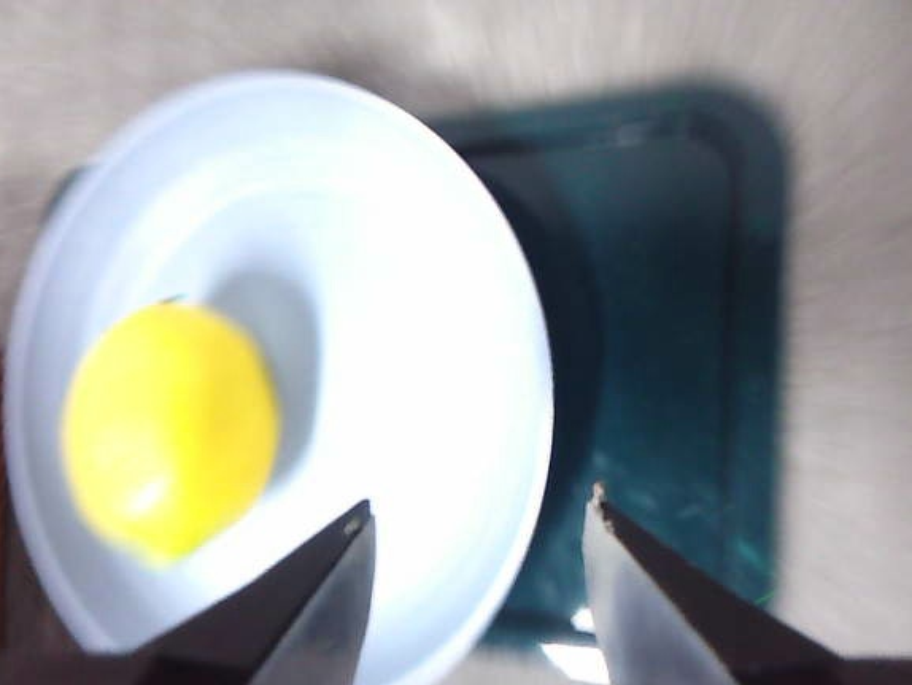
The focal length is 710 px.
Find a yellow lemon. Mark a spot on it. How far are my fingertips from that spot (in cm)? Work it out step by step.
Where the fingertips would meet: pixel (487, 551), depth ≈ 12.3 cm
Yellow lemon: pixel (169, 431), depth ≈ 19.3 cm
Ahead = object depth − fingertip depth = 19.3 − 12.3 = 7.0 cm
Right of the fingertips ≈ -8.5 cm
Down from the fingertips ≈ -1.6 cm
Straight-line distance = √(ahead² + right² + down²) = √(7.0² + (-8.5)² + (-1.6)²) = 11.1 cm
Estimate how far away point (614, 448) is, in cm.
20.5
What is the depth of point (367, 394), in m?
0.227
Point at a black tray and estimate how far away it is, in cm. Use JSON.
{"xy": [676, 318], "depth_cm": 19.8}
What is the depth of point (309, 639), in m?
0.092
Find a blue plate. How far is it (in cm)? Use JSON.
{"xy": [423, 318], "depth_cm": 21.6}
